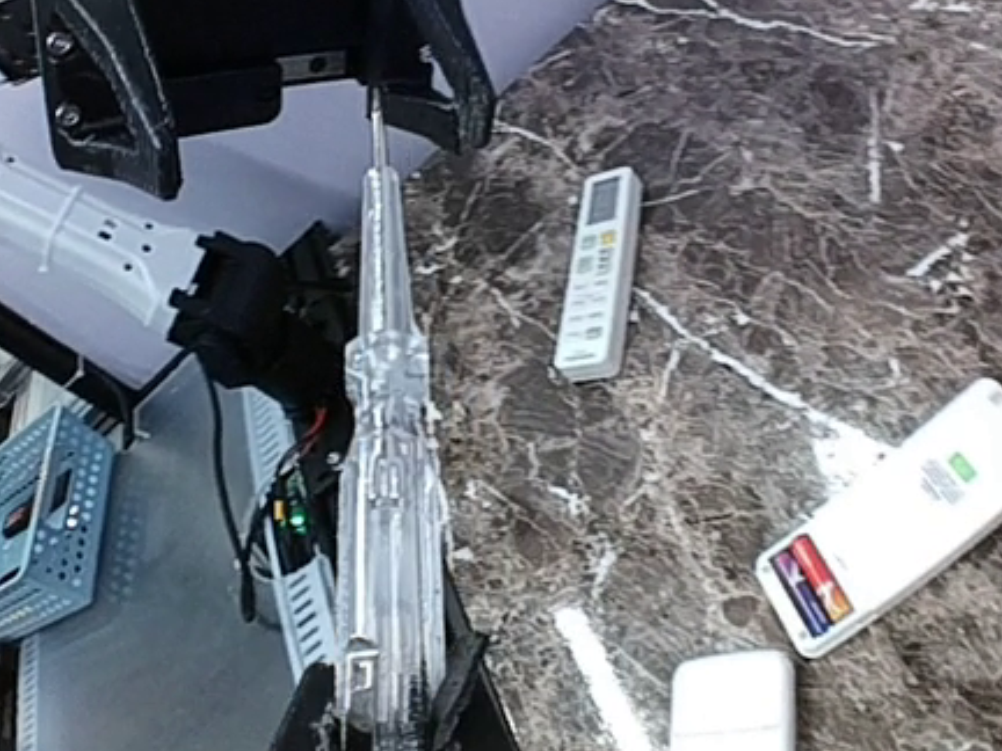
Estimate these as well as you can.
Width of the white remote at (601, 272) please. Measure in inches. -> 1.5 inches
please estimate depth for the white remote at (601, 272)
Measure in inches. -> 18.3 inches
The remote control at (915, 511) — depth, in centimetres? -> 27.0 centimetres
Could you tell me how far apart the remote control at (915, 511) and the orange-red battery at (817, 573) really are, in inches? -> 1.9 inches
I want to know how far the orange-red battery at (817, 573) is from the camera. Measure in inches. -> 11.3 inches
